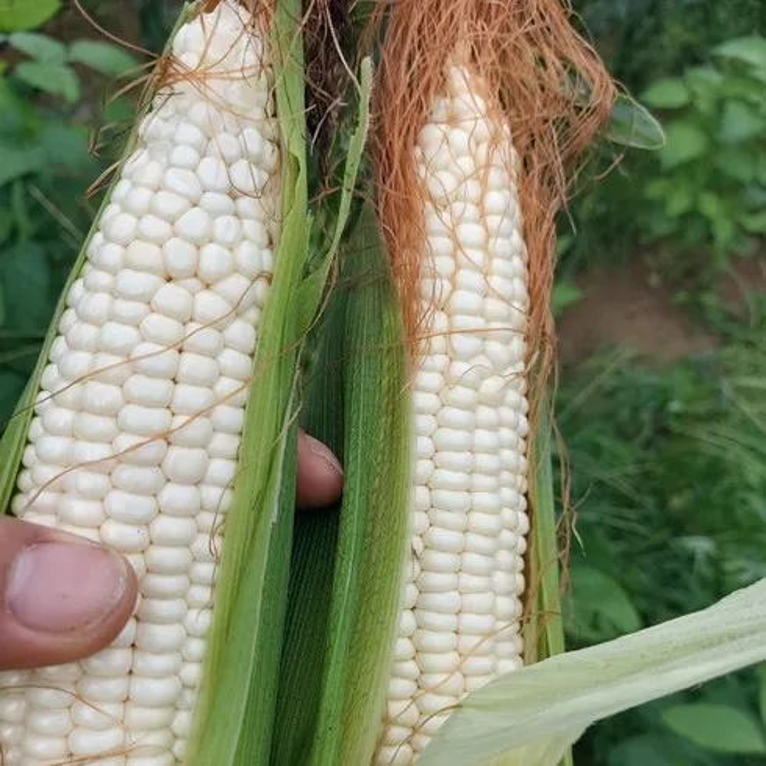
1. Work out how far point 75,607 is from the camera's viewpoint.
Its depth is about 28.1 centimetres.
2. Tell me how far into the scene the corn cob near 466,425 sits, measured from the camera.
Looks like 32.0 centimetres.
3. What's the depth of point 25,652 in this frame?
Roughly 28.1 centimetres from the viewpoint.
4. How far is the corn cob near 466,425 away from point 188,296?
Straight line: 7.5 centimetres.
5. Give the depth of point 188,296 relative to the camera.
The camera is 28.4 centimetres from point 188,296.
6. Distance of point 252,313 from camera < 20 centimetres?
nope
